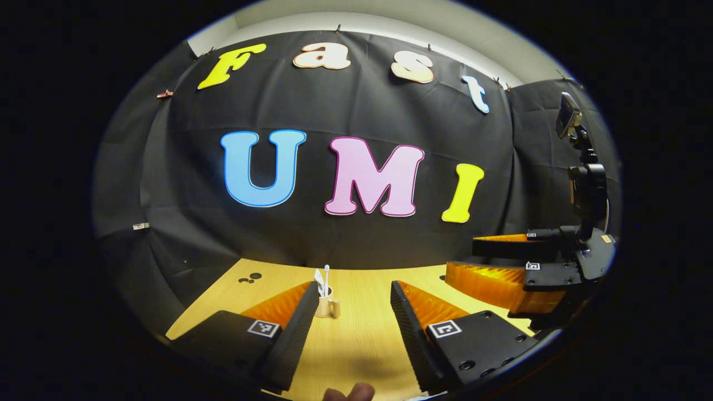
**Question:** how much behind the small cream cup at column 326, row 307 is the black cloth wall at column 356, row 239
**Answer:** 10.4 inches.

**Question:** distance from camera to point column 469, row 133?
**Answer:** 25.0 inches.

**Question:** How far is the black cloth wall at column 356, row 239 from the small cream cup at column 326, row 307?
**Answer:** 13.4 inches.

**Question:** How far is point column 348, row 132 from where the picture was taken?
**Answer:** 23.3 inches.

